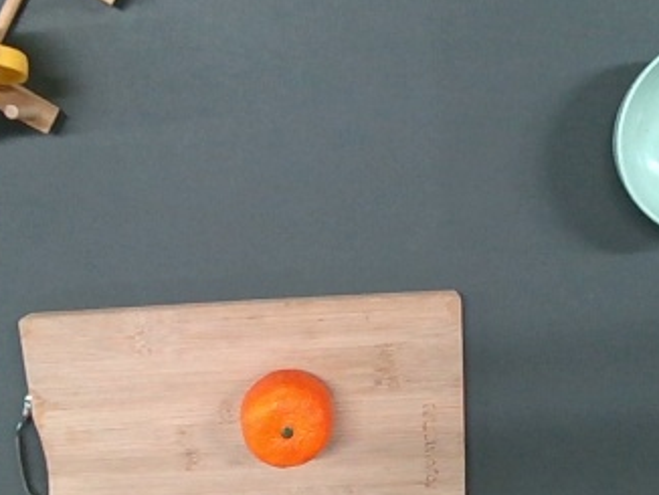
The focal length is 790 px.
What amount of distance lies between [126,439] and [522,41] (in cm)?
41.8

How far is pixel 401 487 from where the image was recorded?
60.3 cm

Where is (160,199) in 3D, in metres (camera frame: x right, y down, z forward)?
(-0.125, -0.035, 0.586)

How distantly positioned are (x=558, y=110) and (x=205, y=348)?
0.313 metres

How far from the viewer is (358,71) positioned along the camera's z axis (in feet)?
1.879

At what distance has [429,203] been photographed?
58.5 centimetres

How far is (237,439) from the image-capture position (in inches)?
23.55

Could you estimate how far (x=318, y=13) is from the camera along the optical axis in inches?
22.33

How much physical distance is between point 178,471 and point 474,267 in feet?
0.913

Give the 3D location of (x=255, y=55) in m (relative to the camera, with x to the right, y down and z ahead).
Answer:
(-0.053, -0.136, 0.572)

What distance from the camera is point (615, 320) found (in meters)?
0.595

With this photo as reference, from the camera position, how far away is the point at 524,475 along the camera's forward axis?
2.008 feet

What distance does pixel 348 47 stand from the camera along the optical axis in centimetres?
57.0

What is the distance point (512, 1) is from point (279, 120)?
18.4cm

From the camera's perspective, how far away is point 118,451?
601mm

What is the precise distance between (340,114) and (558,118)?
0.518 ft

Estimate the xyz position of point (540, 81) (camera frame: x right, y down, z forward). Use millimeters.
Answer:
(151, -118, 572)

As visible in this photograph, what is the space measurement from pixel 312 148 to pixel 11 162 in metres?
0.222
